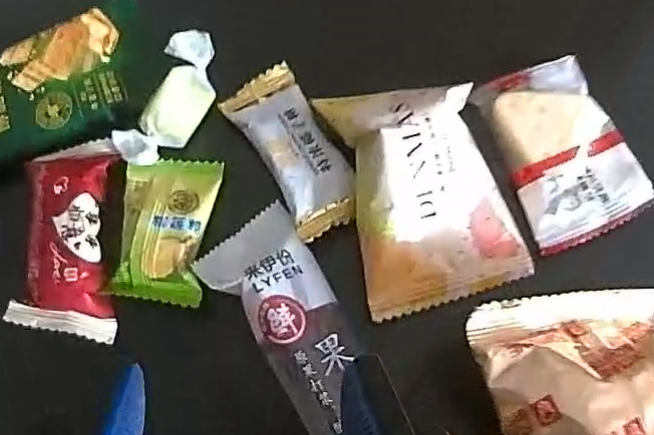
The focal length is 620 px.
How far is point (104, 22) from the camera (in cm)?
21.9
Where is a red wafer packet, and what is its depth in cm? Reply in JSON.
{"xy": [71, 250], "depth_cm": 18.1}
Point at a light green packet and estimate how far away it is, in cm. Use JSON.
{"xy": [168, 242], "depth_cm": 18.2}
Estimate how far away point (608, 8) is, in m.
0.20
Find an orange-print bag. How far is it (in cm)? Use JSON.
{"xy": [583, 406], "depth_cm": 12.6}
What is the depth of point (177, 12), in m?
0.23
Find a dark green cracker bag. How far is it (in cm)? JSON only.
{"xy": [36, 103], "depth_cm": 21.0}
